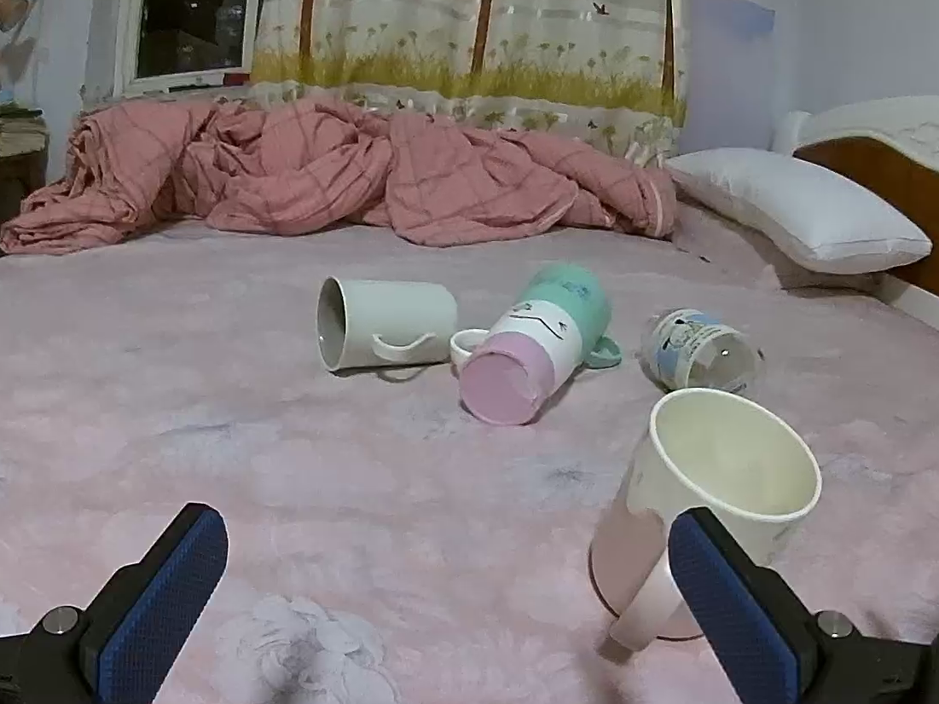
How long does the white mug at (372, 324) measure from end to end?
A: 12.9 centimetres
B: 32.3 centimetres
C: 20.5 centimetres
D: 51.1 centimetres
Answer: A
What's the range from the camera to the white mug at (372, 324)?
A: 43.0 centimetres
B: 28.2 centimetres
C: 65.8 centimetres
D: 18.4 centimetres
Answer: A
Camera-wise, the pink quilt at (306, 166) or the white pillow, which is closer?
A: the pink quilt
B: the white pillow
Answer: B
